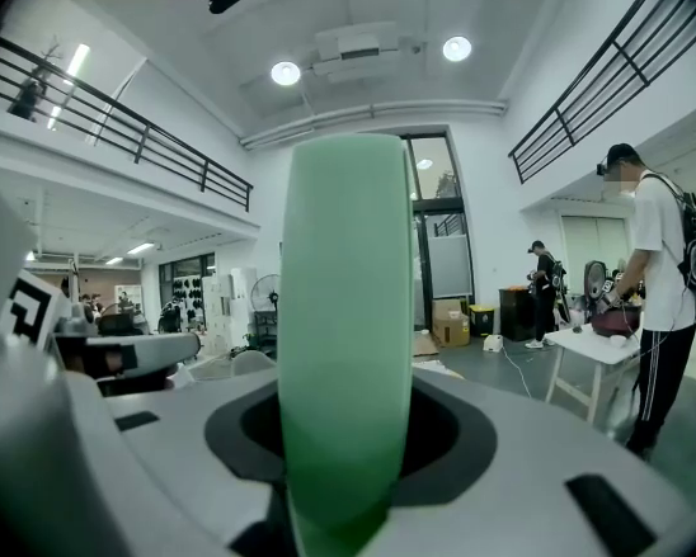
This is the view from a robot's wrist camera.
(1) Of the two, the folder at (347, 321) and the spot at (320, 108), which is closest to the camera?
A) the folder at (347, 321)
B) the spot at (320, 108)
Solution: A
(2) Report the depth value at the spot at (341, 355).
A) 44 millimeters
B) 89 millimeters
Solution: B
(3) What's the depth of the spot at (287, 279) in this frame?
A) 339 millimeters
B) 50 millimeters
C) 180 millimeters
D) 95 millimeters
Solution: D
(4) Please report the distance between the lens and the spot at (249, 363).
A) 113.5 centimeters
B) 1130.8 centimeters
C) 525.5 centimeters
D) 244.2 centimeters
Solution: A
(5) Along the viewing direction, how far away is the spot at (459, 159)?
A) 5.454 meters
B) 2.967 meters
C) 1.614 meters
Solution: B
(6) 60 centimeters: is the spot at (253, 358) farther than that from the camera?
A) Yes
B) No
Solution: A
